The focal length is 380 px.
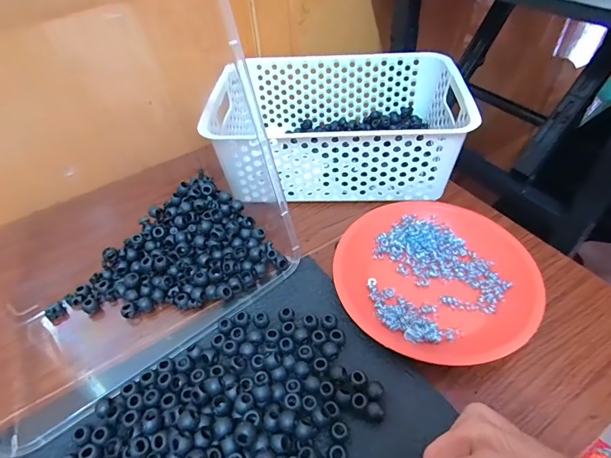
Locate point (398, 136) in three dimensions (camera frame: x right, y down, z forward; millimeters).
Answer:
(100, -99, 408)

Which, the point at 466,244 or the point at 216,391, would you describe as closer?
the point at 216,391

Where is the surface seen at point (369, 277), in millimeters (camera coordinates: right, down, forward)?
(69, 52, 409)

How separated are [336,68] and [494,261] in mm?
342

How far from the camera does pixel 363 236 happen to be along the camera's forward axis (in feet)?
1.413

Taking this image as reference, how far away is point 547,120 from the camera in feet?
1.662

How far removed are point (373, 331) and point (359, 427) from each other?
0.080 m

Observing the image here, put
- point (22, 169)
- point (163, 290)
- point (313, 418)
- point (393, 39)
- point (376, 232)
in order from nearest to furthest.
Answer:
1. point (313, 418)
2. point (163, 290)
3. point (376, 232)
4. point (22, 169)
5. point (393, 39)

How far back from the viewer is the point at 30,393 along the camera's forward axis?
349 millimetres

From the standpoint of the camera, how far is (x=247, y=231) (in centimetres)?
41.6

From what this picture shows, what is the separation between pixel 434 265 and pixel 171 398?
0.285 meters

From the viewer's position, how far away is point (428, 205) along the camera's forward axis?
1.461 feet

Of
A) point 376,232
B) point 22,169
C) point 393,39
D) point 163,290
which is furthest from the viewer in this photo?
point 393,39

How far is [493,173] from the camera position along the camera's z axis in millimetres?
561

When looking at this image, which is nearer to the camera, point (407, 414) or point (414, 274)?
point (407, 414)

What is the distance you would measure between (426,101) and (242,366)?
0.449 metres

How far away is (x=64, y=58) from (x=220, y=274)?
32.3cm

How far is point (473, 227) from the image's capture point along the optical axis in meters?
0.426

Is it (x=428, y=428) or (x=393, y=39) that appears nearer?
(x=428, y=428)

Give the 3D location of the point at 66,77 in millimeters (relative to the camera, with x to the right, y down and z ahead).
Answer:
(-289, -184, 461)

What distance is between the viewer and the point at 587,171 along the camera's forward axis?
457 mm

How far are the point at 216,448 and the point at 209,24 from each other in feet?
1.616

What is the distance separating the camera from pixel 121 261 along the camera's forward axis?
0.419 m
